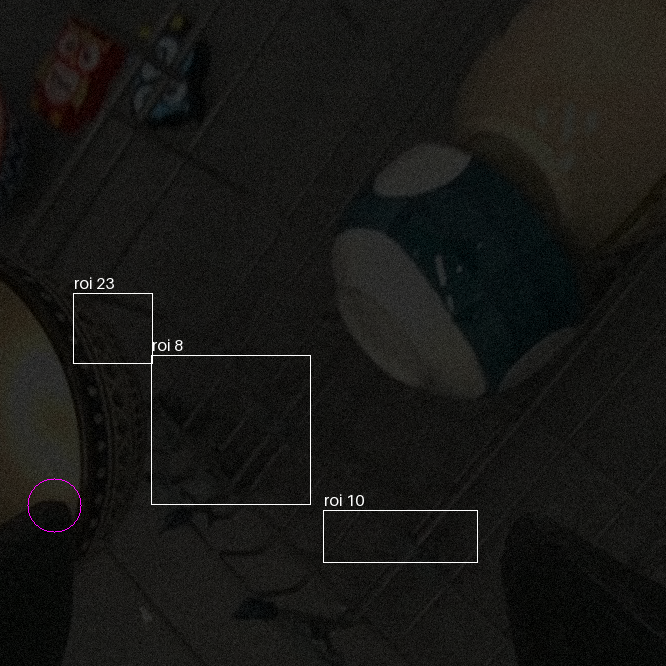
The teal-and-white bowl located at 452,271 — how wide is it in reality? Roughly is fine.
10 centimeters.

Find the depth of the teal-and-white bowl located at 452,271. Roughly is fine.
34 centimeters.

